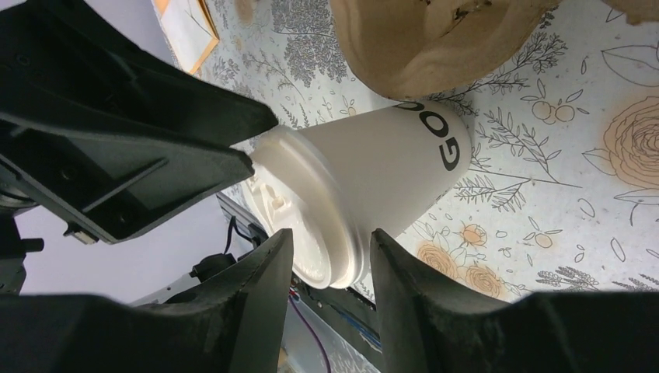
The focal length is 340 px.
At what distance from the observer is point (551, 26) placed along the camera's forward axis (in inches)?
5.91

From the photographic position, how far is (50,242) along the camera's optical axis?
25.28 inches

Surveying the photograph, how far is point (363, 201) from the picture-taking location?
5.96 inches

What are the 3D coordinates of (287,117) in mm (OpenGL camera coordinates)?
(-51, 82, -380)

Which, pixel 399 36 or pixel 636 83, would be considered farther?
pixel 399 36

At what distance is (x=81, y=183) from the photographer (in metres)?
0.150

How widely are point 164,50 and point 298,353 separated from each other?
75.1cm

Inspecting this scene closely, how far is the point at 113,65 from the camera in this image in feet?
0.533

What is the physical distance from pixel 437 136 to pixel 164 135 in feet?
0.457

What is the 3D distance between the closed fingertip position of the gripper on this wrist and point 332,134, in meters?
0.048

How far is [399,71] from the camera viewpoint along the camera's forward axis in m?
0.169

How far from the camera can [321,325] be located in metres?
0.585

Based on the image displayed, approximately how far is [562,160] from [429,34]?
3.80 inches

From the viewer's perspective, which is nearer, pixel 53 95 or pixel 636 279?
pixel 53 95

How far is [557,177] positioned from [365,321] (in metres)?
0.323

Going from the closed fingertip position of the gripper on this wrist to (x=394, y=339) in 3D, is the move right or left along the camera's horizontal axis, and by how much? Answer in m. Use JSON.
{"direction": "right", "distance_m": 0.017}

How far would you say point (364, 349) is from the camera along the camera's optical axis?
0.469 m

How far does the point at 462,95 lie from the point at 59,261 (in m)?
0.798

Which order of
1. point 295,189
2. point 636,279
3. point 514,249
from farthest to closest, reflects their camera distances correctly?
point 514,249 → point 636,279 → point 295,189

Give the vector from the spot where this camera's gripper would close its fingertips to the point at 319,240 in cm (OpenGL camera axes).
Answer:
(-0.5, -0.3, 0.4)

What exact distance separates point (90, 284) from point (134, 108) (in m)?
0.709

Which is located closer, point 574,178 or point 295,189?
point 295,189

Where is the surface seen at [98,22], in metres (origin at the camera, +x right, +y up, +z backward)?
(-0.116, 0.083, -0.164)

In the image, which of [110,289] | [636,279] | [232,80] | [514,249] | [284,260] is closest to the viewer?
[284,260]

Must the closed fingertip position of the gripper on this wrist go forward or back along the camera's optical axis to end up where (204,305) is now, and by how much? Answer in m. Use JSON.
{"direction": "back", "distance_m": 0.085}

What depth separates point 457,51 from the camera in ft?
0.453

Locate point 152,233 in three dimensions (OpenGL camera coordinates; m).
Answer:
(-0.410, -0.098, -0.762)
